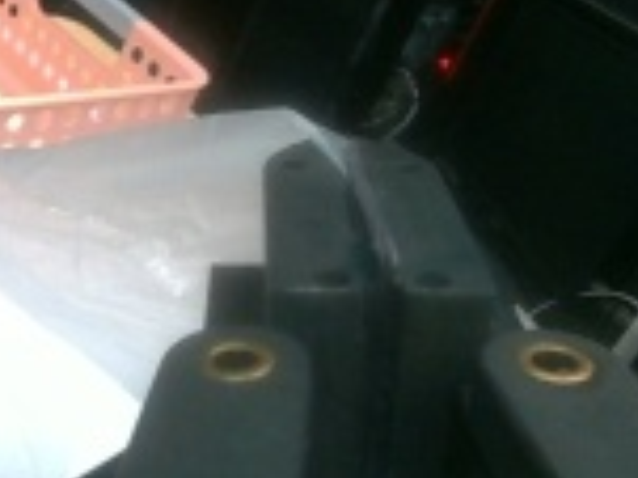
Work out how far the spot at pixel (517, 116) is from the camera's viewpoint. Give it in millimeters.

approx. 1996 millimeters

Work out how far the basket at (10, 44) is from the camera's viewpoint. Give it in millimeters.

approx. 541 millimeters

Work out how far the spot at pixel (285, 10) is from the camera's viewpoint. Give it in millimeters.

approx. 1529 millimeters

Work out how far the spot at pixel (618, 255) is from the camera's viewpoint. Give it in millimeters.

approx. 1747 millimeters

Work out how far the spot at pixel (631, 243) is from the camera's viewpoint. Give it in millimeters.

approx. 1725 millimeters

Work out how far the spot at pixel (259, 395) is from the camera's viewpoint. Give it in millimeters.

approx. 69 millimeters

